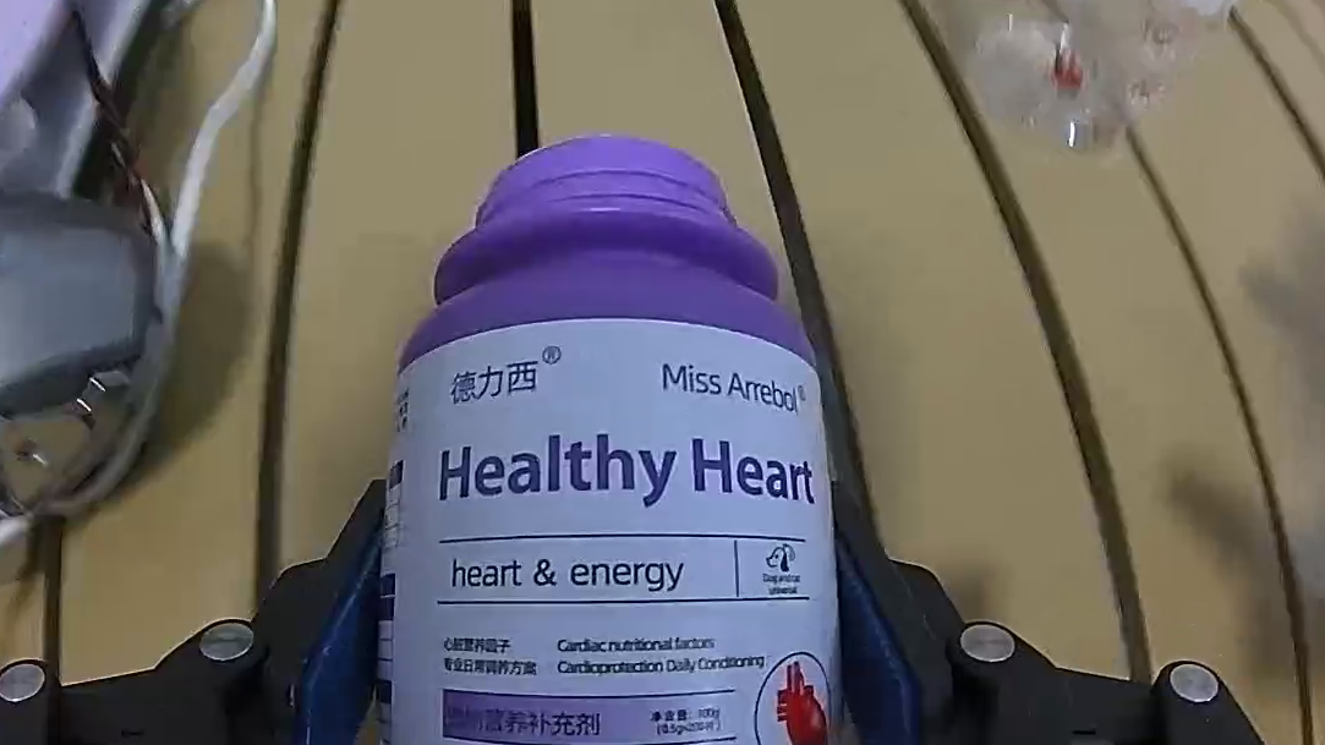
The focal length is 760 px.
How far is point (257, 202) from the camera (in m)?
0.173
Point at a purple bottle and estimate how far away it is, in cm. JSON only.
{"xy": [607, 645], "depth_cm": 7.1}
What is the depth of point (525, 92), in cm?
19.3
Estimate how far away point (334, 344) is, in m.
0.155
